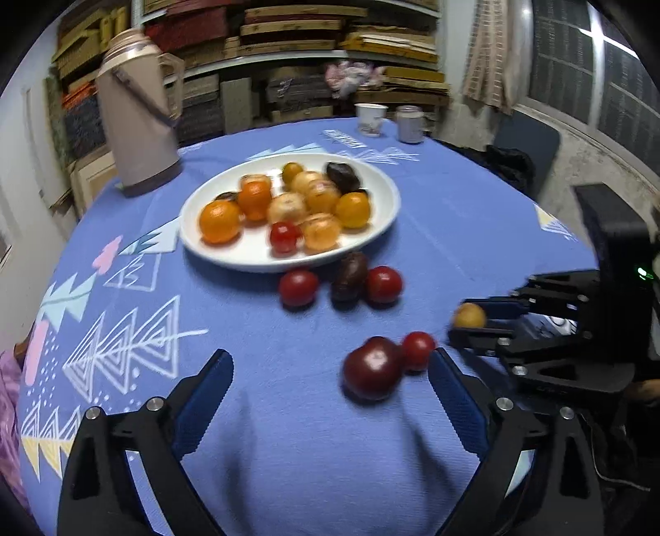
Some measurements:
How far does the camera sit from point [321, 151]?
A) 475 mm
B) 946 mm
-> A
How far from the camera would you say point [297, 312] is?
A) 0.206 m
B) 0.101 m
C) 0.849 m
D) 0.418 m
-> A
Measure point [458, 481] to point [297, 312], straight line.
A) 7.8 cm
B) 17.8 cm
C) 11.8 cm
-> B
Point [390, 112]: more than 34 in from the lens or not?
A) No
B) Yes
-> B
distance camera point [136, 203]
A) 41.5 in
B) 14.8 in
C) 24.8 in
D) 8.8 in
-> B
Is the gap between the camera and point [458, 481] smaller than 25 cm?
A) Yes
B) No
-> A
